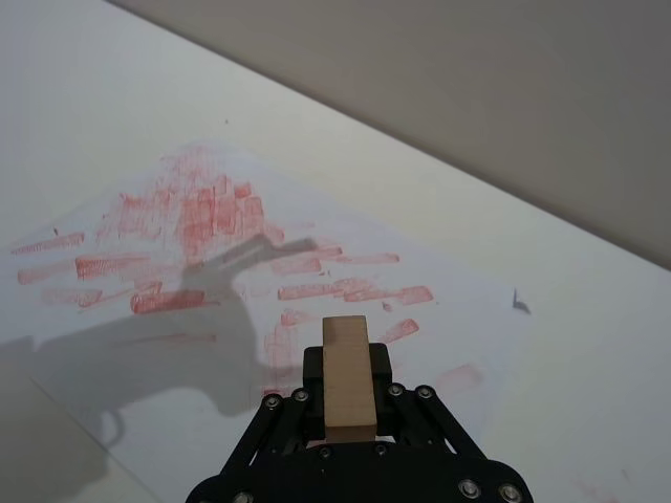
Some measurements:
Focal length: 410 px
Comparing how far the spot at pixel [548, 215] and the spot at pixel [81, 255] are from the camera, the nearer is the spot at pixel [81, 255].
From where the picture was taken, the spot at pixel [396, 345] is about 23.8 cm away.
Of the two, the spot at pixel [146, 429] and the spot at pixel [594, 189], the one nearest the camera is the spot at pixel [146, 429].
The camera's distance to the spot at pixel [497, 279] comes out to 27.8 cm.
